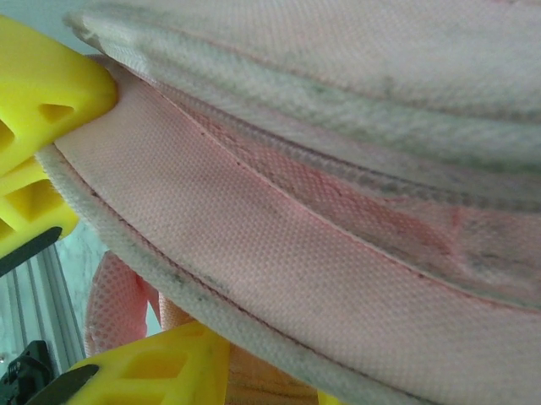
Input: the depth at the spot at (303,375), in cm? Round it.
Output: 6 cm.
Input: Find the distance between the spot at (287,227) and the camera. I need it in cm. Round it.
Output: 6 cm.
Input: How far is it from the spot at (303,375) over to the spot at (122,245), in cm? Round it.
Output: 4 cm.
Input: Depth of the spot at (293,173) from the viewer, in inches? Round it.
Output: 3 in.
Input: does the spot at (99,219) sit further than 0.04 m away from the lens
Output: Yes.
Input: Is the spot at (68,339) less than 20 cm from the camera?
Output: No.
